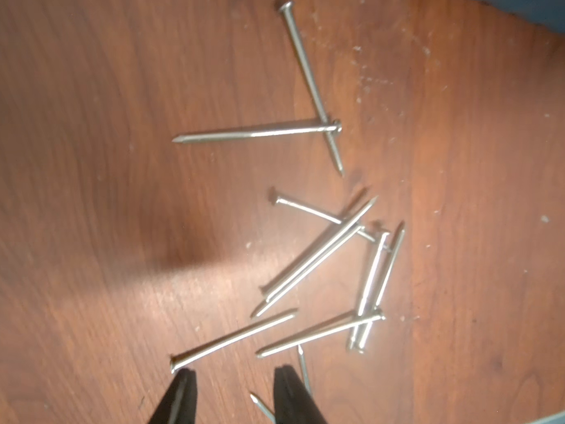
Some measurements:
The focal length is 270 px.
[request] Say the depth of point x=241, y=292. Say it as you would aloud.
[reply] Fifteen centimetres.
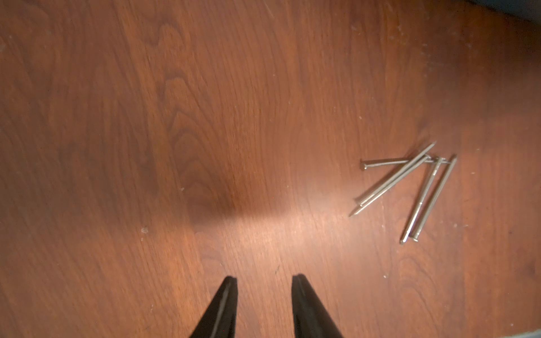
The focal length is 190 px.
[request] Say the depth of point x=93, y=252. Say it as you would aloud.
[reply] Fifteen centimetres.
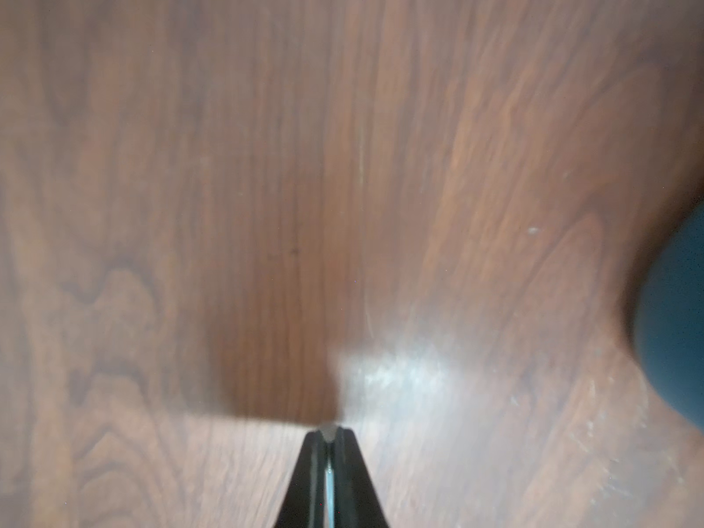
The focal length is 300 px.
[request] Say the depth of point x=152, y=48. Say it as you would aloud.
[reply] Seven centimetres.
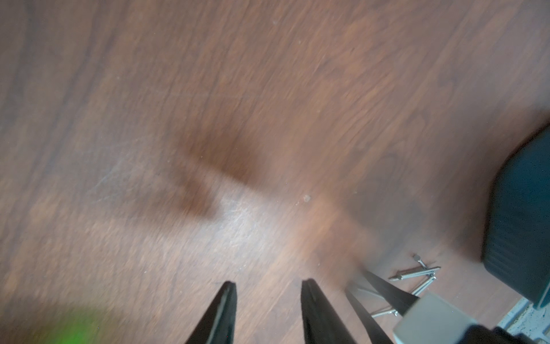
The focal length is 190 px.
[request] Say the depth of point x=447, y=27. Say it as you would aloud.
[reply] Thirteen centimetres.
